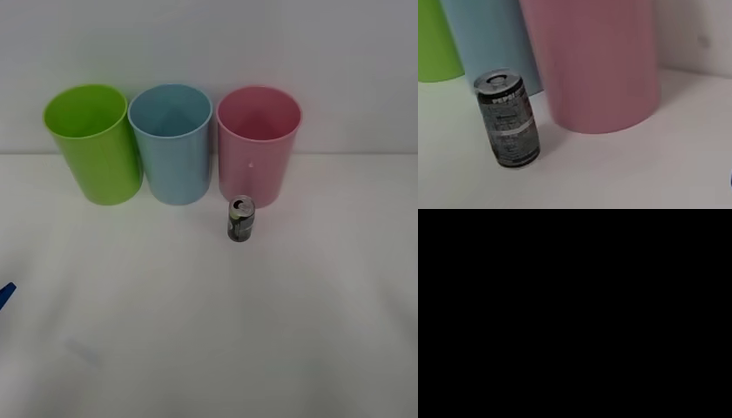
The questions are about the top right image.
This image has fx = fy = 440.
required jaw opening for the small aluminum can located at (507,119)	0.053 m
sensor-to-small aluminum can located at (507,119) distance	0.466 m
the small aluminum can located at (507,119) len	0.111 m
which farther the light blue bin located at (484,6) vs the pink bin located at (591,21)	the light blue bin
